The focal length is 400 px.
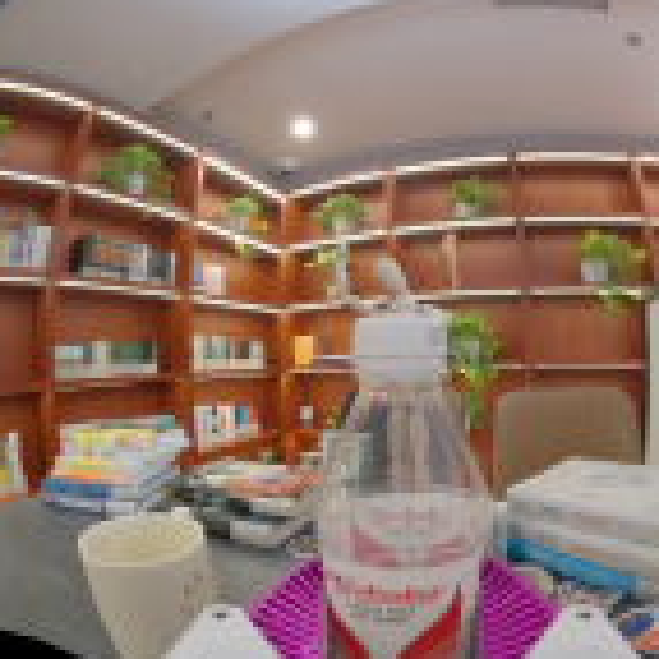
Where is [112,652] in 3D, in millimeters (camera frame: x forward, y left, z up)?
(199, 190, -235)

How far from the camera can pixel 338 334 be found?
2.768 m

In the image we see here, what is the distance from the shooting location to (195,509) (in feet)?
1.602

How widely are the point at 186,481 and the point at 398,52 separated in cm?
195.2

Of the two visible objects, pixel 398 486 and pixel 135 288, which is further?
pixel 135 288

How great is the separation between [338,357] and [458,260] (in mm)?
1004

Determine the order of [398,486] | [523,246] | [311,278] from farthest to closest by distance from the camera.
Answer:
[311,278] → [523,246] → [398,486]

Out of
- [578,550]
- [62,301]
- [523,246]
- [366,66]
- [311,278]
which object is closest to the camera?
[578,550]

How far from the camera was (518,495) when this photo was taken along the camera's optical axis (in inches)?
13.70

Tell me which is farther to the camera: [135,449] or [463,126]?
[463,126]

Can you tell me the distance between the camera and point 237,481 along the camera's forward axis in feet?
1.790

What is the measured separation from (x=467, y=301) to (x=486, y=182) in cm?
81.5

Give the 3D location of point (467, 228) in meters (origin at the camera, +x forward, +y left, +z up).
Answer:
(2.296, -0.809, 0.637)

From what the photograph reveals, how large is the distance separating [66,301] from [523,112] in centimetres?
257.7

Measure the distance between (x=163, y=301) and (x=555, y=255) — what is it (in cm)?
227.8

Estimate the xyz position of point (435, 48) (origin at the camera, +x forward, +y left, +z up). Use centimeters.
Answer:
(152.1, -41.8, 137.6)

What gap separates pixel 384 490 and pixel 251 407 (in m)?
2.624

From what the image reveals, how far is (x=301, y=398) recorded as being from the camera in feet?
9.531

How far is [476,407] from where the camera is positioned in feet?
7.199

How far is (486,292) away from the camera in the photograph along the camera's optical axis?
2.227 meters

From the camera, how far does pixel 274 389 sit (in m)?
2.886

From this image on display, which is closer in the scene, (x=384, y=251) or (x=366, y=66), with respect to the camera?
(x=366, y=66)

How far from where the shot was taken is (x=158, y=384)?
80.70 inches
